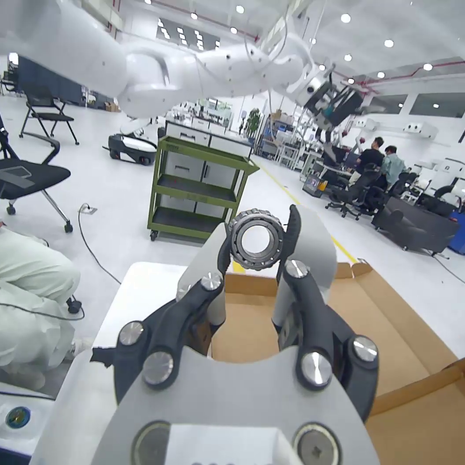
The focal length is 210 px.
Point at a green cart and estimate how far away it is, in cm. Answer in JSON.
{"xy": [196, 194], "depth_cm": 150.0}
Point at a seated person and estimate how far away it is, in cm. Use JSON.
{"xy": [21, 282], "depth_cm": 58.6}
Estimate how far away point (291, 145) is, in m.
5.583
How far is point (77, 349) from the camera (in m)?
0.775
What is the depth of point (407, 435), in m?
0.259
